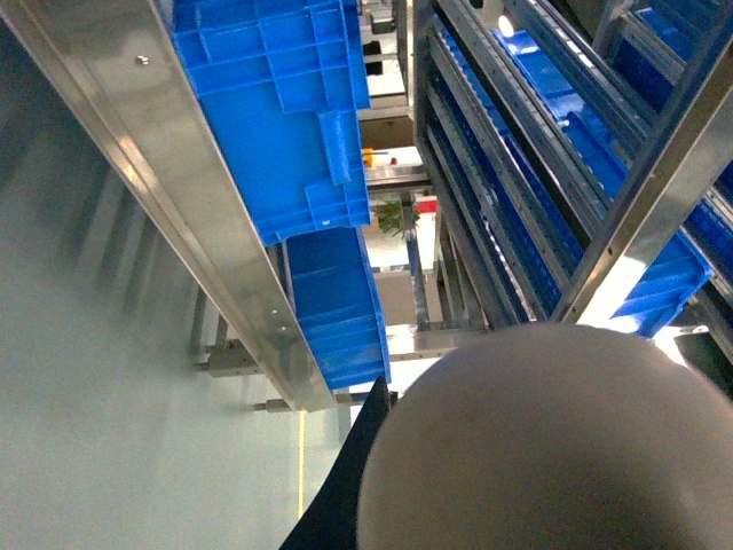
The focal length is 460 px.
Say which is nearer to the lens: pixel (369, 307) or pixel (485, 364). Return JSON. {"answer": "pixel (485, 364)"}
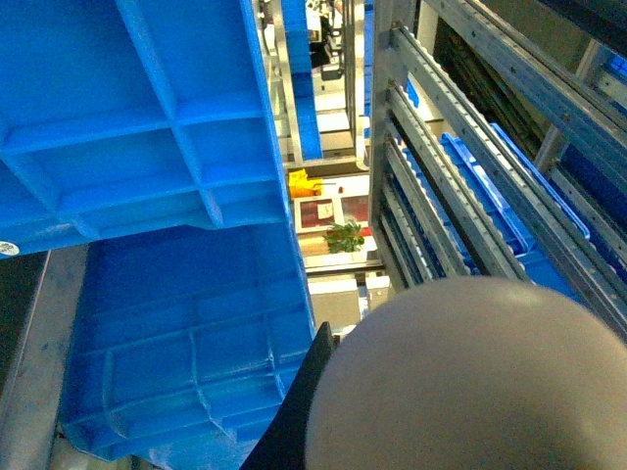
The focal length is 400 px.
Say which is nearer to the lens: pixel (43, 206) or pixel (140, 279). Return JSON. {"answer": "pixel (43, 206)"}
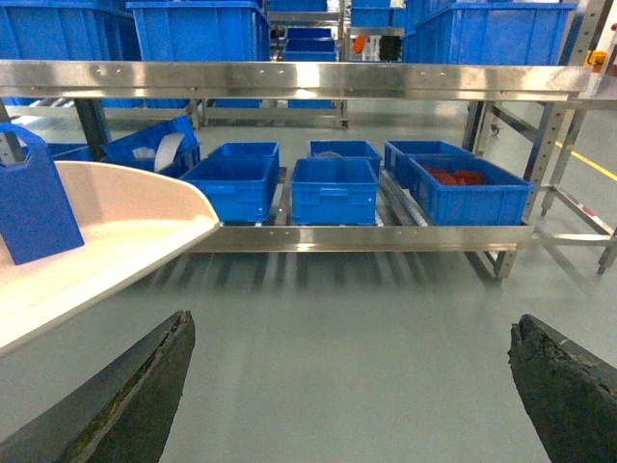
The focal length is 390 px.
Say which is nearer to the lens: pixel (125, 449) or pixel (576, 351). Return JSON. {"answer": "pixel (125, 449)"}
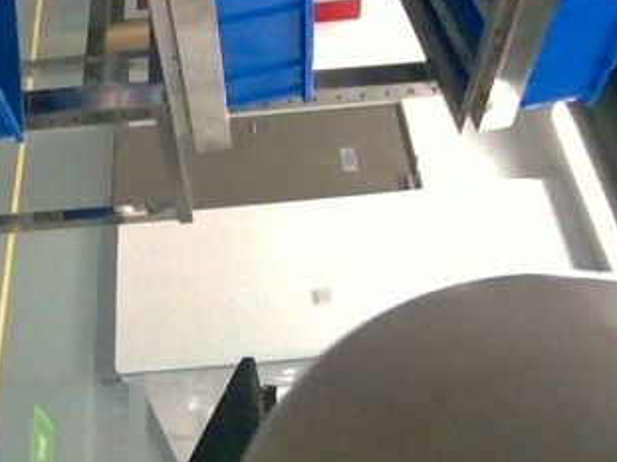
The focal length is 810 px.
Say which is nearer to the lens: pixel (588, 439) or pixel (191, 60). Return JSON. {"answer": "pixel (588, 439)"}
